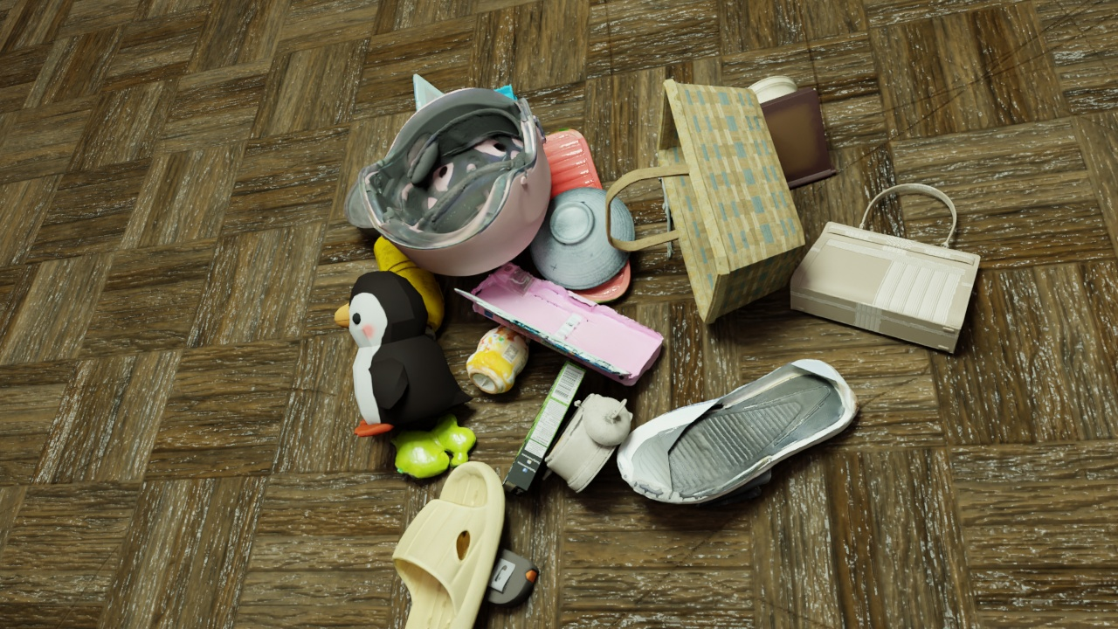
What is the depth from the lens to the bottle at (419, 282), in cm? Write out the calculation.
Edge pixels: (378, 237), (443, 320)
Physical span across the line of sight ≈ 14.1 cm
Span in pixels = √((443 - 378)² + (320 - 237)²) = 105 px
Focal length ≈ 800 px
Distance = focal length · physical span / span in pixels = 800 · 14.1 / 105 = 107.4 cm
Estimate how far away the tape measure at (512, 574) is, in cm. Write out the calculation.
Edge pixels: (520, 556), (502, 606)
Physical span across the line of sight ≈ 5.7 cm
Span in pixels = √((520 - 502)² + (606 - 556)²) = 53 px
Distance = focal length · physical span / span in pixels = 800 · 5.7 / 53 = 86.0 cm
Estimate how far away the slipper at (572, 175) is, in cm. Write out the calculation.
Edge pixels: (564, 130), (609, 301)
Physical span across the line of sight ≈ 23.2 cm
Span in pixels = √((609 - 564)² + (301 - 130)²) = 177 px
Distance = focal length · physical span / span in pixels = 800 · 23.2 / 177 = 104.9 cm
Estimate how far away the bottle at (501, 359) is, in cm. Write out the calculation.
Edge pixels: (515, 332), (481, 390)
Physical span across the line of sight ≈ 8.3 cm
Span in pixels = √((515 - 481)² + (390 - 332)²) = 67 px
Distance = focal length · physical span / span in pixels = 800 · 8.3 / 67 = 99.1 cm
